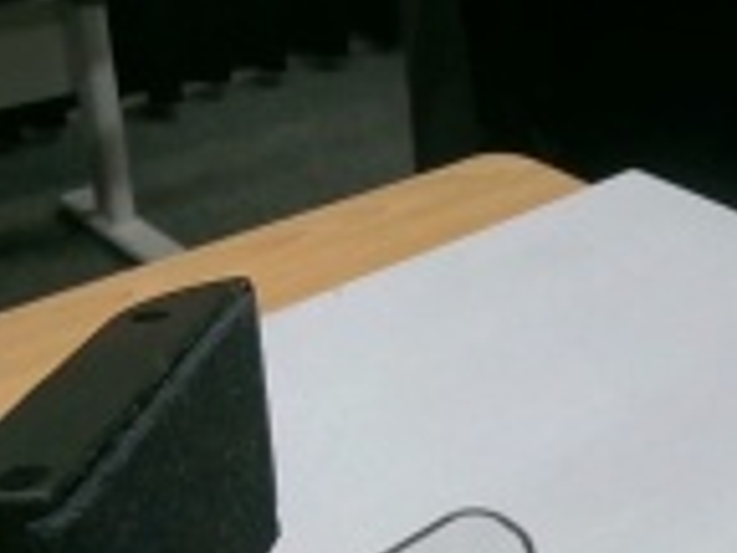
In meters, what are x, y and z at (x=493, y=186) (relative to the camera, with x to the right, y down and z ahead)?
(0.071, -0.049, 0.620)

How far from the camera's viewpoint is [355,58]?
2.865 m

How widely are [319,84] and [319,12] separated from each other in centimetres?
16.6

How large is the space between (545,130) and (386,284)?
972mm

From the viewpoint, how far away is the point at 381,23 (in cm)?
287.5

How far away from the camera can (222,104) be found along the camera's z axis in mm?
2578

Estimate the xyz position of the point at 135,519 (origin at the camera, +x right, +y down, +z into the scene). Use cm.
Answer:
(-1.7, 1.8, 8.4)

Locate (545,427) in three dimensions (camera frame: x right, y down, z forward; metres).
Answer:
(0.064, 0.054, 0.393)

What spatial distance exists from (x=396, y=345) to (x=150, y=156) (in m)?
1.957

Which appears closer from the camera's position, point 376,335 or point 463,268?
point 376,335

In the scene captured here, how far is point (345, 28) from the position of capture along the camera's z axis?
2804mm

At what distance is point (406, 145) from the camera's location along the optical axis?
7.816ft

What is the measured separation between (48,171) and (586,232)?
1869 mm

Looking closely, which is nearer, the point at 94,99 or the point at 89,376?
the point at 89,376

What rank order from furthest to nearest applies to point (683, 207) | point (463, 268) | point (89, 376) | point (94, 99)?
1. point (94, 99)
2. point (683, 207)
3. point (463, 268)
4. point (89, 376)

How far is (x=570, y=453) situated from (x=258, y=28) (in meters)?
2.347

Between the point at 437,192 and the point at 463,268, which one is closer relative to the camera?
the point at 463,268

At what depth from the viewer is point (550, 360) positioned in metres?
0.430

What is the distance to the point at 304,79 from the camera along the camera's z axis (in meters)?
2.744

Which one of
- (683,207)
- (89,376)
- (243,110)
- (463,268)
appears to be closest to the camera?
(89,376)

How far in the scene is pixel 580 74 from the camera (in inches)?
51.49

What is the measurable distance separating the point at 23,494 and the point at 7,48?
1.838m

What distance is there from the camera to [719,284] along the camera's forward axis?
478mm
